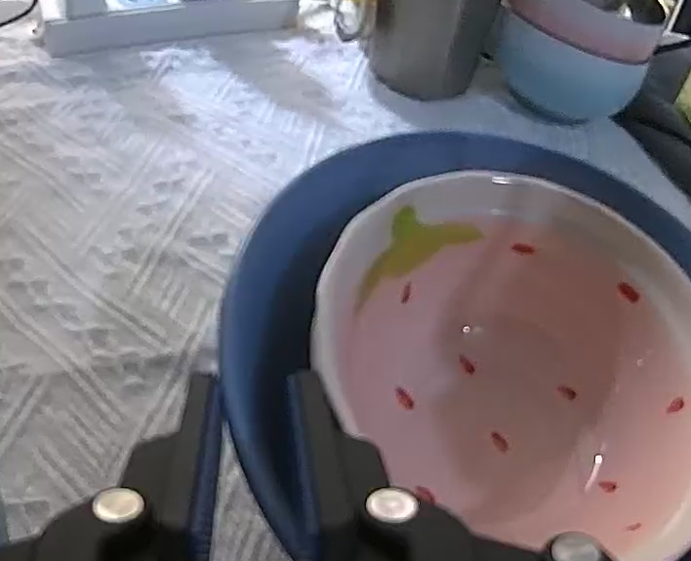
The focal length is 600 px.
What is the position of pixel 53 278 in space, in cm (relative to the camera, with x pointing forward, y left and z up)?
(22.2, 11.8, 0.0)

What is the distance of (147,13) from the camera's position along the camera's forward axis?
34.9 cm

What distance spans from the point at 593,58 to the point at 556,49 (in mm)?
24

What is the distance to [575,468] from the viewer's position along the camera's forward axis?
0.538 feet

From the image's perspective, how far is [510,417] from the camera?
17.7 centimetres

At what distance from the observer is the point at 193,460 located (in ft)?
0.288

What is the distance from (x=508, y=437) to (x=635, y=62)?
281mm

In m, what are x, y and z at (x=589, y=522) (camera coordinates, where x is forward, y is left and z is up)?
(0.144, -0.068, -0.065)

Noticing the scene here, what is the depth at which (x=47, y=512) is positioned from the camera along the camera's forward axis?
16.2 centimetres

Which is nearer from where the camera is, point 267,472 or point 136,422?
point 267,472

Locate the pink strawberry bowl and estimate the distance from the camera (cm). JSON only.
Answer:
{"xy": [532, 394], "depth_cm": 18.0}

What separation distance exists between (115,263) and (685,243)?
219mm

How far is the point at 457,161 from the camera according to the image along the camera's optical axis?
7.61 inches

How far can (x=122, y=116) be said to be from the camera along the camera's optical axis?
0.303m

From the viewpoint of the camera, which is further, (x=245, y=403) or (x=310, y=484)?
(x=245, y=403)

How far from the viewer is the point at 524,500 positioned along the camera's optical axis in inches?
6.25

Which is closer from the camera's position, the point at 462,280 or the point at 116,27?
the point at 462,280

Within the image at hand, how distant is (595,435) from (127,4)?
1.196 ft
